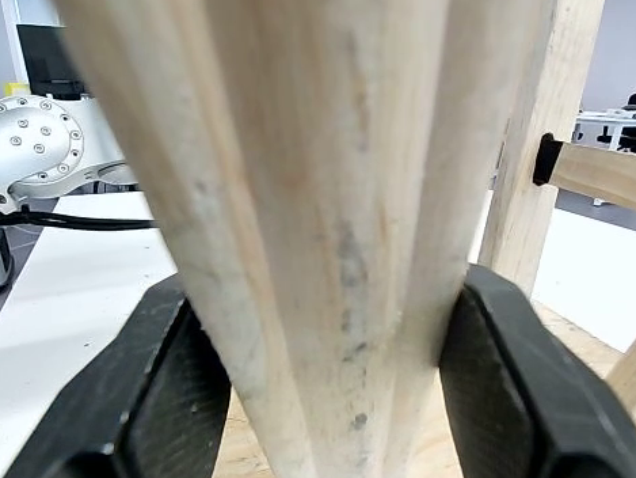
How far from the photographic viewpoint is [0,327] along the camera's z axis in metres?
0.318

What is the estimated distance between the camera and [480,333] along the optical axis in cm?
6.3

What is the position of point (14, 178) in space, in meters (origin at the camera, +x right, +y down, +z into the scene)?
(-0.176, -0.035, 0.251)

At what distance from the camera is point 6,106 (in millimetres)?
257

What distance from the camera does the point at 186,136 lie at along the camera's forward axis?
0.201 feet

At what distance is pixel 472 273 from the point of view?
7.0cm

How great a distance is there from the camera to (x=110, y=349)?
0.064 metres

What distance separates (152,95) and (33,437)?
5.1 centimetres

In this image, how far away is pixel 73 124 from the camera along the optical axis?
264 mm

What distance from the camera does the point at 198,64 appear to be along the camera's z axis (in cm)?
5.8

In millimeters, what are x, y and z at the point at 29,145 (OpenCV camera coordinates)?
(-169, -54, 252)

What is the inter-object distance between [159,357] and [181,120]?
34 mm

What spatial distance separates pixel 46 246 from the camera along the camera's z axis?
1.539 feet

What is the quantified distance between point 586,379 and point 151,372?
62 millimetres

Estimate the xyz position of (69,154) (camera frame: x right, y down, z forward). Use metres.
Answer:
(-0.152, -0.052, 0.263)
